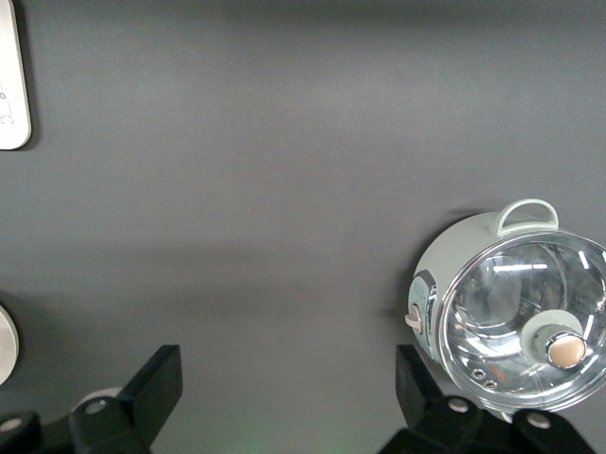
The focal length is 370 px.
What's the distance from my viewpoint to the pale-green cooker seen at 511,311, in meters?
0.547 meters
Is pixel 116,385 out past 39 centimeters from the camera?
yes
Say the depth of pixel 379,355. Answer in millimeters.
610 millimeters
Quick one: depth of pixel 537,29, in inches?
19.6 inches
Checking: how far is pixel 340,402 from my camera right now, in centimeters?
63.0 centimeters
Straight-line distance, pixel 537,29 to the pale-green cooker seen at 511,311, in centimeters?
40.2 centimeters
